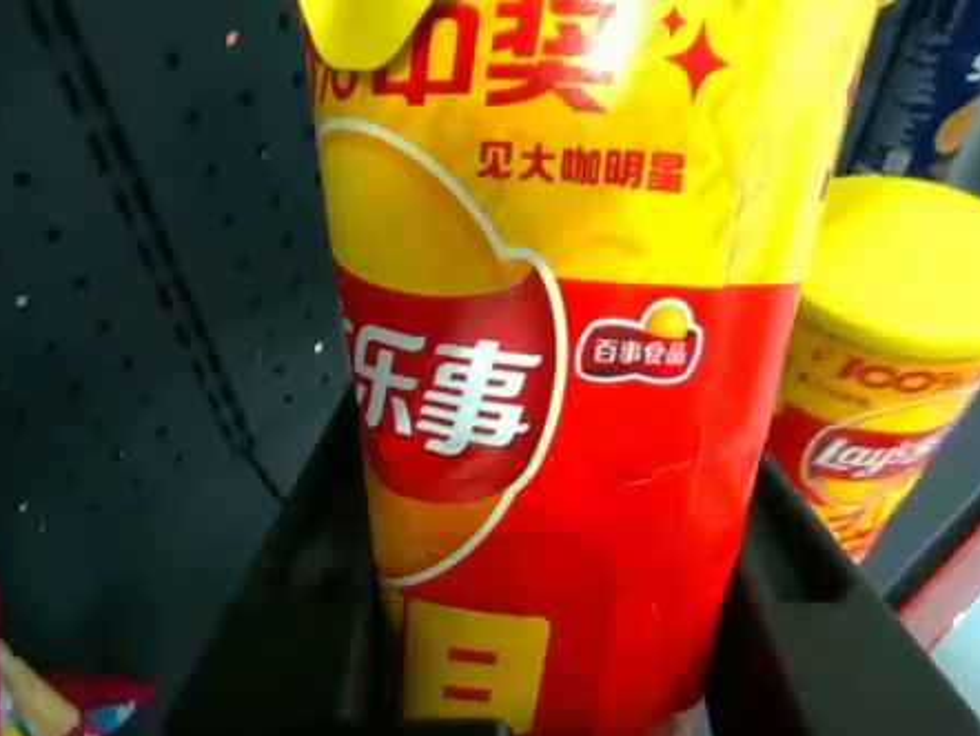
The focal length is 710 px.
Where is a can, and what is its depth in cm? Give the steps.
Pixel: (934, 69)
Edges: (894, 62), (979, 104)
Apparent size = √((979 - 894)² + (104 - 62)²) = 95 px
True size ≈ 6.0 cm
Depth = focal length × true size / apparent size = 710 × 6.0 / 95 = 44.8 cm
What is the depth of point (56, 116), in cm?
26.3
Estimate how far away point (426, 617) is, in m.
0.075
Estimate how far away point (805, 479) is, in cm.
22.5
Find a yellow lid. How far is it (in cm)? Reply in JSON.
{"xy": [934, 273], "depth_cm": 19.1}
